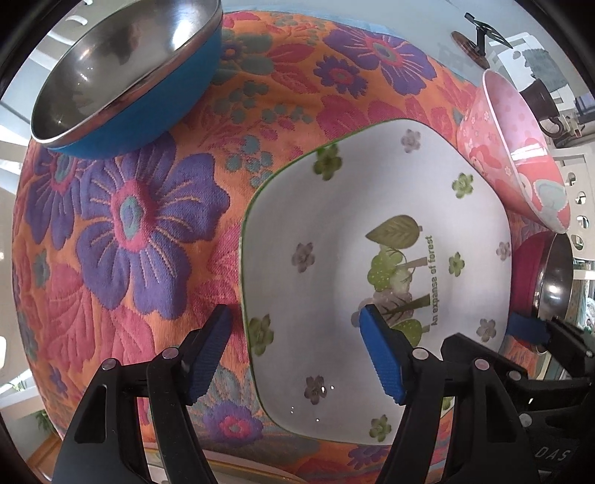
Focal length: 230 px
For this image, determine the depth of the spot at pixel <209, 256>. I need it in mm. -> 115 mm
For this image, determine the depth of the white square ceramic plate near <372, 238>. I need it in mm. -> 132 mm
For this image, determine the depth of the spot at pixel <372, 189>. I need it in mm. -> 127 mm
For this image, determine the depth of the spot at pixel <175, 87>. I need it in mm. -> 70 mm
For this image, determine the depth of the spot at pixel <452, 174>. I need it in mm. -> 129 mm
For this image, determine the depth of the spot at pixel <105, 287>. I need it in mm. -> 104 mm
